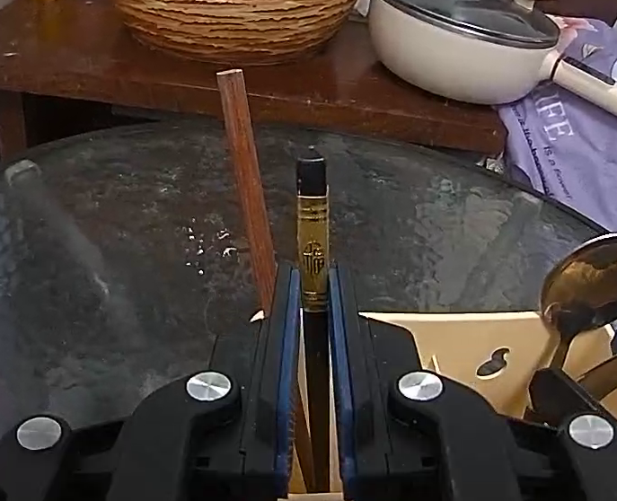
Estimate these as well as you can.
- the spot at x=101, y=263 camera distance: 40 centimeters
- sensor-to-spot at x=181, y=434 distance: 8 centimeters
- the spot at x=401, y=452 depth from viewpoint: 8 centimeters
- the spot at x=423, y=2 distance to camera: 65 centimeters
